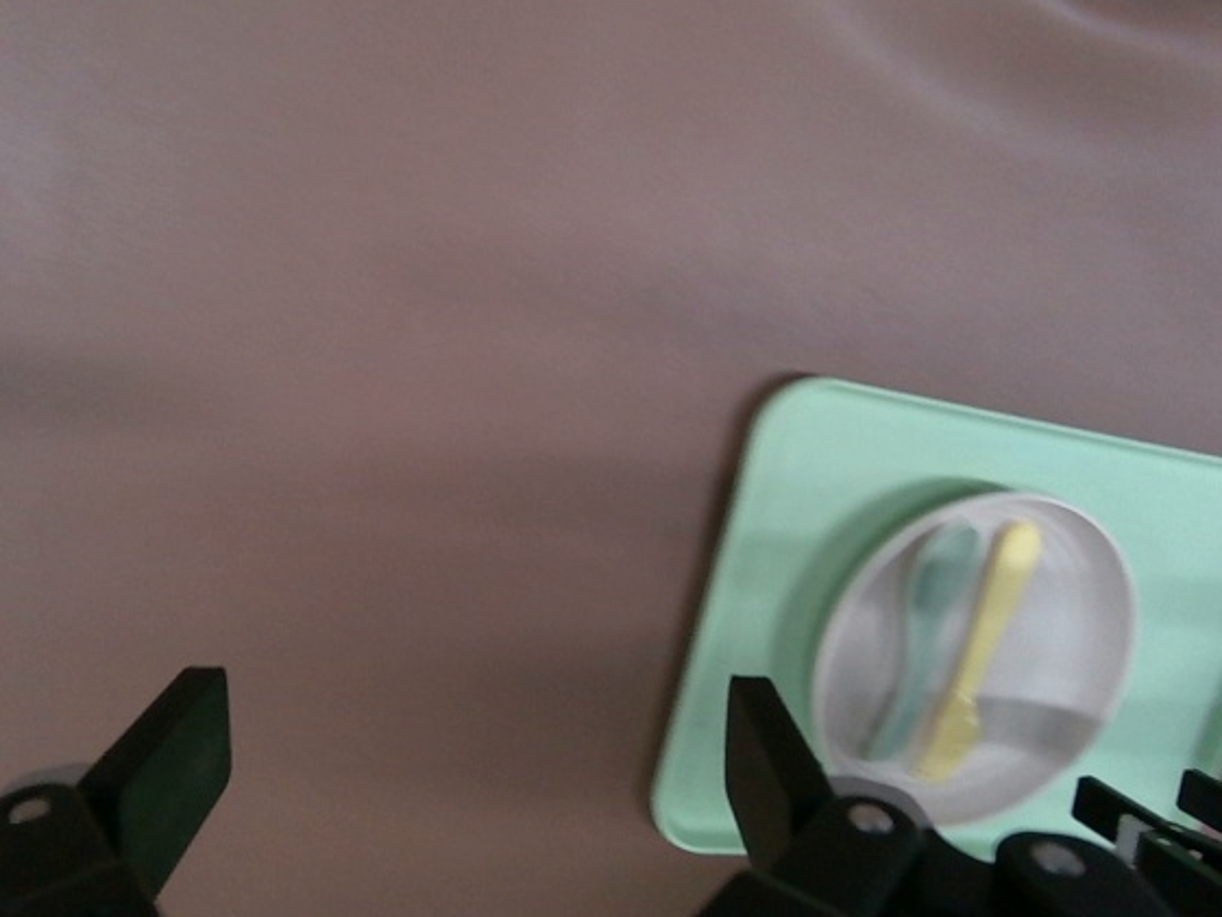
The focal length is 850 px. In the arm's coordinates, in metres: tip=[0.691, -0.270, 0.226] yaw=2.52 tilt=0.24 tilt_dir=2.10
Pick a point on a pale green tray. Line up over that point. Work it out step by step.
Pale green tray: at (846, 460)
Where the gripper would land: (399, 456)
Offset right in the picture ≈ 0.225 m
Offset up in the picture ≈ -0.020 m
Picture right, in the arm's axes = (cos(yaw), sin(yaw)) = (cos(2.52), sin(2.52)) = (-0.813, 0.582)
Picture up, in the arm's axes = (-sin(yaw), cos(yaw)) = (-0.582, -0.813)
Move = offset right × picture right + offset up × picture up = 0.225 × (-0.813, 0.582) + (-0.020) × (-0.582, -0.813) = (-0.171, 0.147) m
Goal = tip + move = (0.691, -0.270) + (-0.171, 0.147) = (0.520, -0.123) m
Distance to move = √((-0.171)² + 0.147²) = 0.225 m
Already lined up (within 0.02 m)? 0.225 ≥ 0.02, so no
